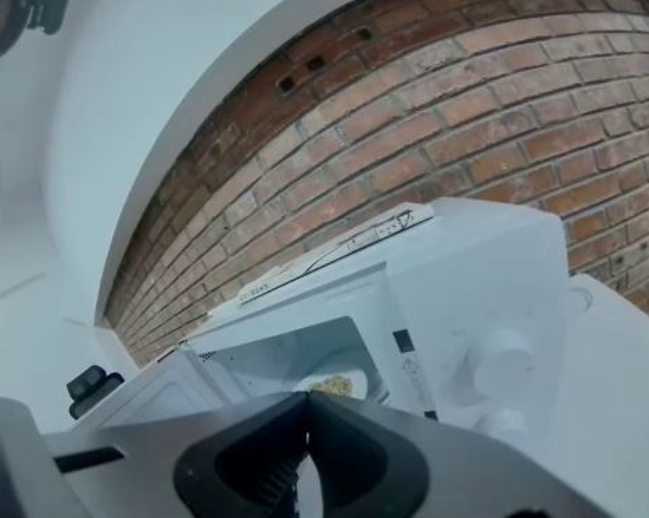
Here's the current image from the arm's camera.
- Seen from the camera, which is farther off, the spot at pixel (207, 229) or the spot at pixel (486, 295)?
- The spot at pixel (207, 229).
- Please report the distance between the lens and the spot at pixel (289, 110). No need to be exact.
- 42 centimeters.
- Estimate the distance between the camera and the spot at pixel (458, 309). No need to be exact.
- 10 centimeters.
- Any idea how far the spot at pixel (178, 378) is from the spot at pixel (370, 202)? No need to be exact.
- 46 centimeters.
- The spot at pixel (322, 284) and the spot at pixel (178, 378): which of them is farther from the lens?
- The spot at pixel (178, 378).
- Find the distance between the spot at pixel (370, 202) and the camera. No need to be exact.
- 42 centimeters.
- How long would a straight line from the spot at pixel (458, 309) to the spot at pixel (289, 110) be? No need to be exact.
- 49 centimeters.
- distance the spot at pixel (207, 229) and the spot at pixel (322, 284)
No need to be exact.
- 56 centimeters.
